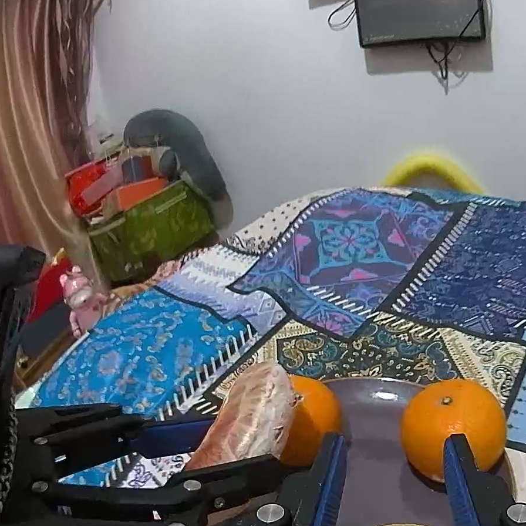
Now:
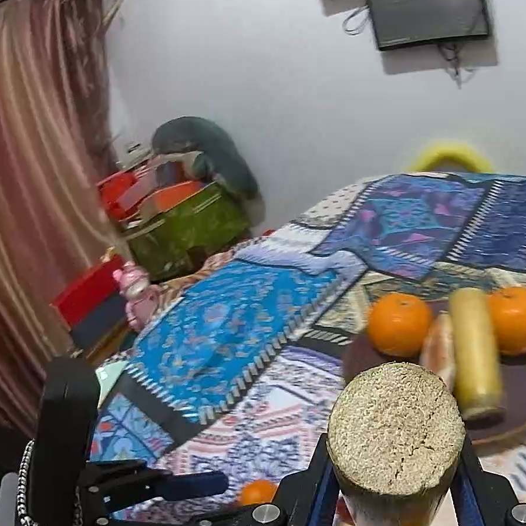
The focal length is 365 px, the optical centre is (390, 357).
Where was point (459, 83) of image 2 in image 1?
[447, 88]
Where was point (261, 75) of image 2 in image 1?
[238, 69]
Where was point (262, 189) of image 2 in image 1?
[230, 190]
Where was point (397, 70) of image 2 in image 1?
[380, 70]
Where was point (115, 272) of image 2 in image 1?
[62, 277]
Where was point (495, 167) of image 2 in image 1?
[479, 185]
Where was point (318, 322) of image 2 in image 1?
[213, 390]
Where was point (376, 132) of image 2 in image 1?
[351, 137]
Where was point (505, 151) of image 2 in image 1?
[490, 167]
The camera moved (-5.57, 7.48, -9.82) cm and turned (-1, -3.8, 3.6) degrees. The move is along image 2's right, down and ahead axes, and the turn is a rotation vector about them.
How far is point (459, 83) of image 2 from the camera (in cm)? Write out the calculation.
Match in image 1: (447, 88)
Lens distortion: too large to triangulate
Depth ≈ 99.7 cm
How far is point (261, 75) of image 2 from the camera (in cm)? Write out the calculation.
Match in image 1: (238, 69)
Lens distortion: too large to triangulate
Depth ≈ 110.8 cm
